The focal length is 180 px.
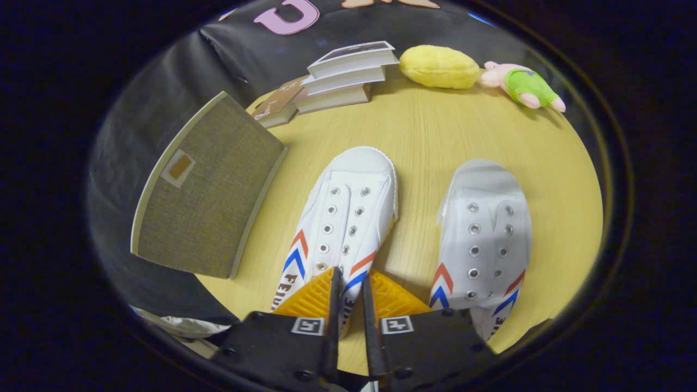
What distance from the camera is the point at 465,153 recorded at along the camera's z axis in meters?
0.18

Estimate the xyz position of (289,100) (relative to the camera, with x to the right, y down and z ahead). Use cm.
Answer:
(-14.6, -27.4, 33.5)

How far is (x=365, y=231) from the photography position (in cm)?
13.8

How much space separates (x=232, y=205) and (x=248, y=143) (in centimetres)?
10.8

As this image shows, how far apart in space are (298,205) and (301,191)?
0.03m

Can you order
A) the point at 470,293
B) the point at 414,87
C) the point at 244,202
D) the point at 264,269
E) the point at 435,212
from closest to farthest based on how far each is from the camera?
the point at 470,293 → the point at 435,212 → the point at 264,269 → the point at 244,202 → the point at 414,87

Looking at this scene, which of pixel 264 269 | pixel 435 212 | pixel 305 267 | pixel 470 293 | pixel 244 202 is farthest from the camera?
pixel 244 202

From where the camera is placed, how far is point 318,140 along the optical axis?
28.6 cm

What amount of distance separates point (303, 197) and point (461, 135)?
24.2 centimetres

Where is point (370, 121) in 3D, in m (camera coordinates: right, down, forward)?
(0.029, -0.154, 0.266)

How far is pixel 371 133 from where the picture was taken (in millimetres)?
252

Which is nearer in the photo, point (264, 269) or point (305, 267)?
point (305, 267)

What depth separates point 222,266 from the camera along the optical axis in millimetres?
204

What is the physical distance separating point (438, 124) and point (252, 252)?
1.146ft

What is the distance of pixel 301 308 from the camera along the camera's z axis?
8.2cm

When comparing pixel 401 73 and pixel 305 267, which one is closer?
pixel 305 267

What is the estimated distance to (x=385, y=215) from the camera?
0.466 ft

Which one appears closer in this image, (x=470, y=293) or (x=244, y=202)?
(x=470, y=293)

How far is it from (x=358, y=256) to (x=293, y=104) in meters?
0.40

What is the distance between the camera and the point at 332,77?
0.25 meters

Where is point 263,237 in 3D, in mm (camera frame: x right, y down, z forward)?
(-128, 56, 231)

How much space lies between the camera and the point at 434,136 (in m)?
0.21

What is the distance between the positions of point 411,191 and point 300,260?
0.462 feet
